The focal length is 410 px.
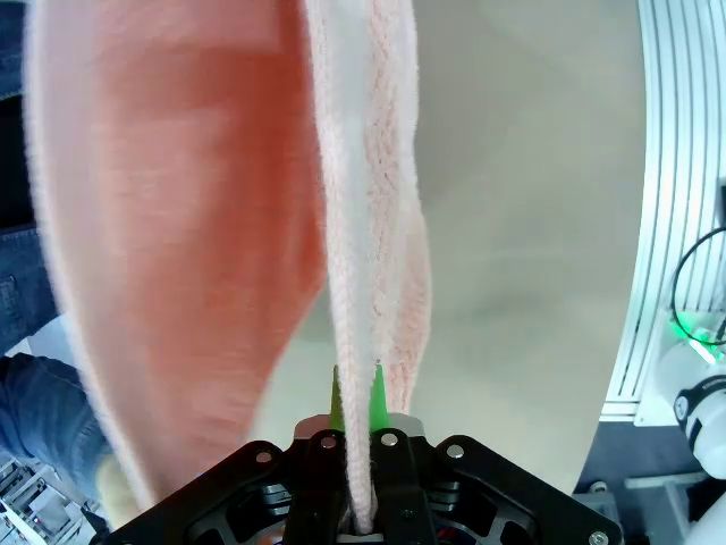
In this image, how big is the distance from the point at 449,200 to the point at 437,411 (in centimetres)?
30.9

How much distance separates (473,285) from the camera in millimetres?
506

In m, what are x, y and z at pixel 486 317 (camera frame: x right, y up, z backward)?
(0.160, -0.050, -0.516)

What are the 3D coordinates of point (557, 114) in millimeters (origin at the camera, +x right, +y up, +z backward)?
(224, 189, -411)

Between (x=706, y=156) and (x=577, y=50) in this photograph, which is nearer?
(x=577, y=50)

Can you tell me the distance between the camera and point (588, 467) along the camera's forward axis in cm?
162.5

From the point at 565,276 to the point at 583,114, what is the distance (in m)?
0.199

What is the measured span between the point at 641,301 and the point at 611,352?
0.589ft

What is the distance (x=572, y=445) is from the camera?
54.2cm

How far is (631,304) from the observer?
0.590m

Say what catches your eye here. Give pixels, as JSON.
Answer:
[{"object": "towel", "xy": [363, 260]}]

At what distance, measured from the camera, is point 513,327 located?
0.510m

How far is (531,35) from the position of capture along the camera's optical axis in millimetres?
387

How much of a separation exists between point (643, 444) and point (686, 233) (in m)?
1.539

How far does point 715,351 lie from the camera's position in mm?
498

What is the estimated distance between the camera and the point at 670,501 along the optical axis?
1436mm

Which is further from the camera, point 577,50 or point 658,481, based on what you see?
point 658,481

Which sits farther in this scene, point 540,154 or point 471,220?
point 471,220
